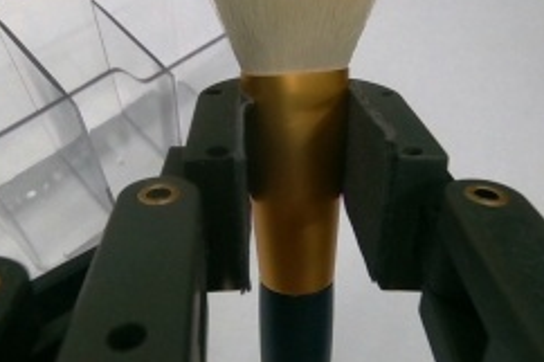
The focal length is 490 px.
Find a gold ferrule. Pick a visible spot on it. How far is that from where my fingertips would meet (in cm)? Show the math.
Where the fingertips would meet: pixel (289, 147), depth ≈ 10.8 cm
Gold ferrule: pixel (297, 113), depth ≈ 10.2 cm
Forward = object depth - fingertip depth = 10.2 - 10.8 = -0.6 cm
Right of the fingertips ≈ 0.2 cm
Down from the fingertips ≈ -0.7 cm
Total distance = √(forward² + right² + down²) = √((-0.6)² + 0.2² + (-0.7)²) = 0.9 cm
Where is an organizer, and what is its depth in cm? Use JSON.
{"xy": [43, 84], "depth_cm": 18.1}
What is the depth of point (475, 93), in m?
0.317
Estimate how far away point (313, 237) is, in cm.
10.7
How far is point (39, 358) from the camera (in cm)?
6.6
